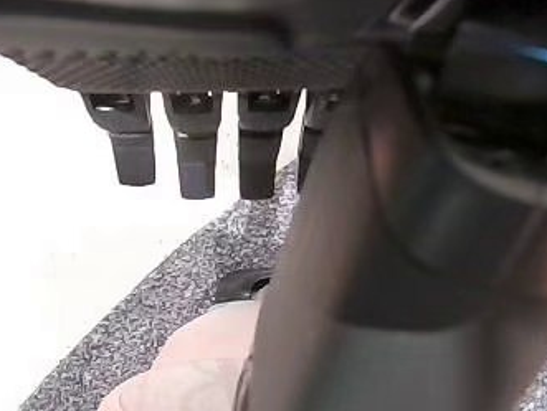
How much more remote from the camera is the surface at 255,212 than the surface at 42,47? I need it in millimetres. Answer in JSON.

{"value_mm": 414}

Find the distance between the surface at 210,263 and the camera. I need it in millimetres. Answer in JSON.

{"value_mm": 473}

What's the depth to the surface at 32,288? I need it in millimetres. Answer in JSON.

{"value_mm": 467}

